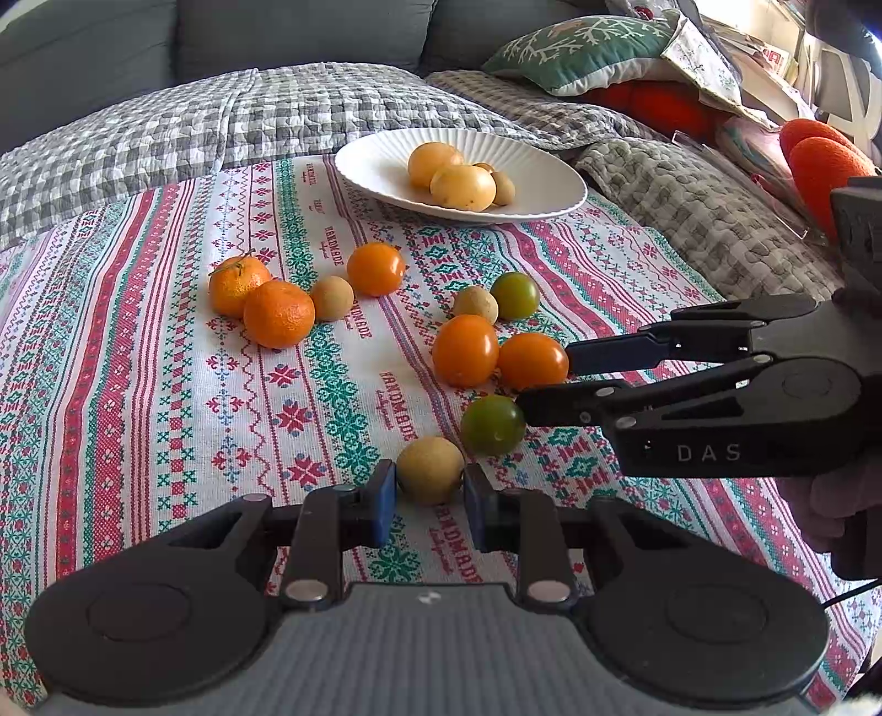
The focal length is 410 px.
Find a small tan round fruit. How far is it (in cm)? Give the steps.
Location: (430, 466)
Endpoints: (430, 437), (430, 505)
Size in pixels = 505 − 437 = 68 px
Physical size ≈ 2.6 cm
Distance = focal length × physical size / size in pixels = 410 × 2.6 / 68 = 15.7 cm
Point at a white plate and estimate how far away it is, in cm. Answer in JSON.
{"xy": [549, 187], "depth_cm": 32.9}
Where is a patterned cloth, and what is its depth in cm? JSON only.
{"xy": [142, 411], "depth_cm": 16.7}
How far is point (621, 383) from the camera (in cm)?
14.1
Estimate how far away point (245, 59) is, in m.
0.603
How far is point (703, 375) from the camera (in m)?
0.116
